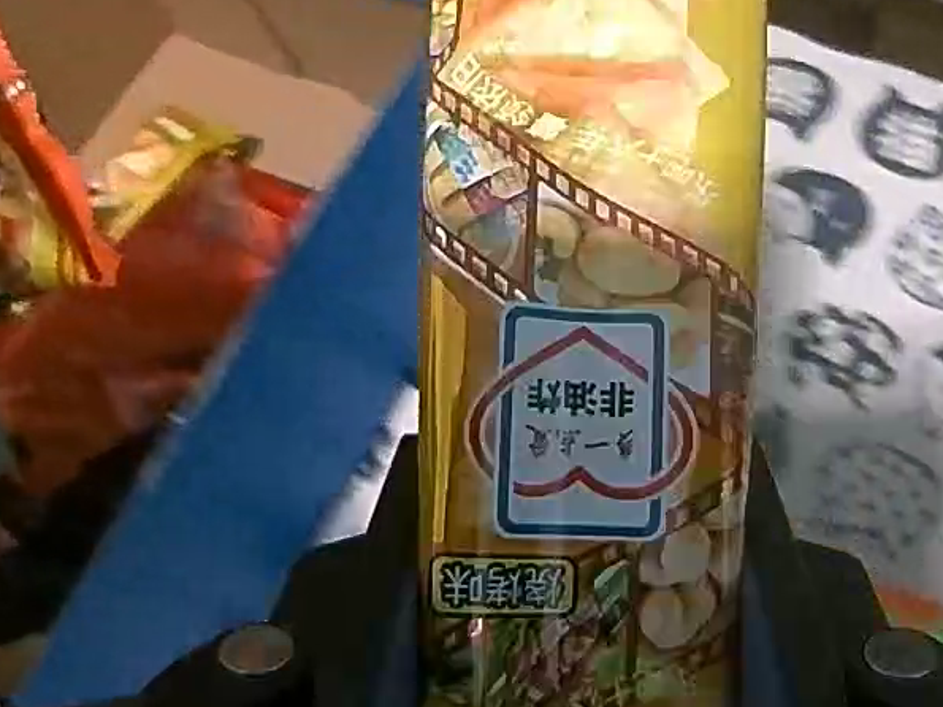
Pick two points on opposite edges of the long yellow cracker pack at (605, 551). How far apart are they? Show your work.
Physical span ≈ 3.2 cm
Opposite edges: (424, 547), (739, 555)
Apparent span = √((739 − 424)² + (555 − 547)²) = 315 px
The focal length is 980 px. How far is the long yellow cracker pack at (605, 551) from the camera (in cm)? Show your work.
Distance from the camera = focal length × physical span / apparent span = 980 × 3.2 / 315 = 10.0 cm
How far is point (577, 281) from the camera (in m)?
0.10
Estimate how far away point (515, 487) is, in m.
0.10
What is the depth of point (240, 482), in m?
0.26
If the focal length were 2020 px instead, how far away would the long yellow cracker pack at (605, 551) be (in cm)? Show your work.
Distance from the camera = focal length × physical span / apparent span = 2020 × 3.2 / 315 = 20.5 cm
